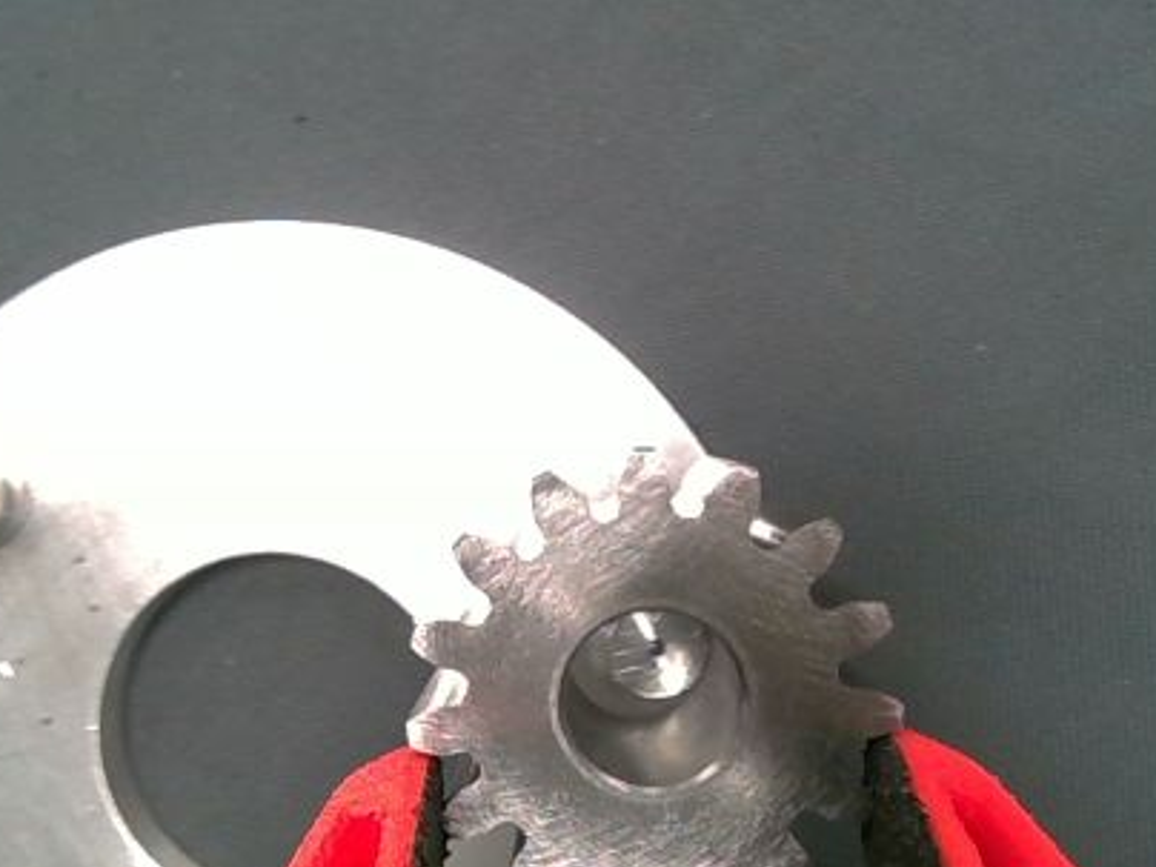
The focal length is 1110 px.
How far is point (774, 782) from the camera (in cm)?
8.8
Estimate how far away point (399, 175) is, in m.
0.15
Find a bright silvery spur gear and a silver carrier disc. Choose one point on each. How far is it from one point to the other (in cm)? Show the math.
Bright silvery spur gear: at (613, 774), depth ≈ 8.9 cm
Silver carrier disc: at (218, 393), depth ≈ 14.4 cm
Difference in the image plane ≈ 6.1 cm
Depth difference = 14.4 − 8.9 = 5.5 cm
Distance = √(difference in the image plane² + depth difference²) = √(6.1² + 5.5²) = 8.2 cm
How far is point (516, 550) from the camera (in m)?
0.09
